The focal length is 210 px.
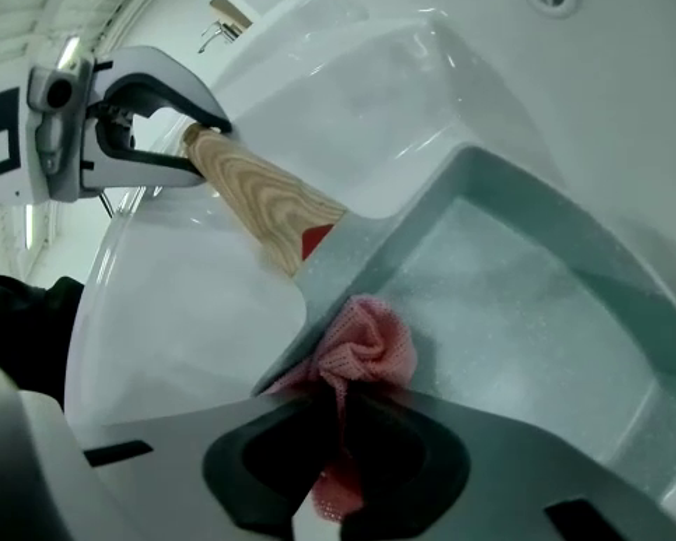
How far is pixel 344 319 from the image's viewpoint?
0.104 meters

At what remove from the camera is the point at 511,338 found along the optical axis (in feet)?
0.276

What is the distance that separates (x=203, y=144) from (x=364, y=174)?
0.130m

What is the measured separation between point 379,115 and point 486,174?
4.44 inches

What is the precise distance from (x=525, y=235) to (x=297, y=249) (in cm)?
12.0

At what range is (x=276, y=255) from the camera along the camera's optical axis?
0.099m

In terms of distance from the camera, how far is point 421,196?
0.084 m

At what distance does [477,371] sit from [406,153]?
17.4 centimetres

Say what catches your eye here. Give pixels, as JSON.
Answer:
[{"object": "pink mesh scrubber", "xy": [370, 348]}]

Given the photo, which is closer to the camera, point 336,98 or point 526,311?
point 526,311

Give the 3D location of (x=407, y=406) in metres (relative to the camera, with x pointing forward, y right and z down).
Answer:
(0.074, 0.028, 0.055)

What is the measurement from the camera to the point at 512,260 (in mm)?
91

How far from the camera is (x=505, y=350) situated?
0.275 ft

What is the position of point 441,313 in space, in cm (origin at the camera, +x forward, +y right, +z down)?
(9.9, 5.3, 2.2)

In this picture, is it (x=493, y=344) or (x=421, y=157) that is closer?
(x=493, y=344)

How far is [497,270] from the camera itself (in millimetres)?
93

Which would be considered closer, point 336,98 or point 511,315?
point 511,315

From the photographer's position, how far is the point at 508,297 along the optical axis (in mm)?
89
